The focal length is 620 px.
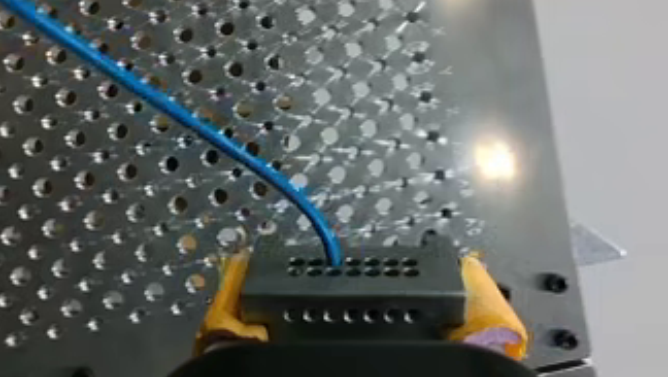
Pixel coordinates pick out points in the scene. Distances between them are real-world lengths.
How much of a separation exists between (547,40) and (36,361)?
0.30 metres

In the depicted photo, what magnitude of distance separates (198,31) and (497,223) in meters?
0.18

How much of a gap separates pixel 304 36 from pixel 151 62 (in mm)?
74

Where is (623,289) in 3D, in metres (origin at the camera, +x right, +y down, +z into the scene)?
(0.165, 0.057, 0.352)

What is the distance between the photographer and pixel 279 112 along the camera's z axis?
0.30m

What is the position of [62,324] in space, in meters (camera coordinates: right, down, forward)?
(-0.132, 0.066, 0.305)

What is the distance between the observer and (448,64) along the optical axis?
309mm

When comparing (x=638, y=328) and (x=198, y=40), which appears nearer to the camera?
(x=198, y=40)

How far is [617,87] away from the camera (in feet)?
1.08

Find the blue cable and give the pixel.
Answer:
(118,73)

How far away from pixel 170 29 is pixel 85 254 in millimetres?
116

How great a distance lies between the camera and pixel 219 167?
30.4 centimetres

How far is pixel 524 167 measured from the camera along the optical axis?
0.31 m

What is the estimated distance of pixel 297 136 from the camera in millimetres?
306

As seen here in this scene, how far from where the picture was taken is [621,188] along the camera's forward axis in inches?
13.39

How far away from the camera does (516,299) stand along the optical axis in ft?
1.04

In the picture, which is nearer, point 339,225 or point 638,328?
point 339,225

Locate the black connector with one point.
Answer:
(353, 299)
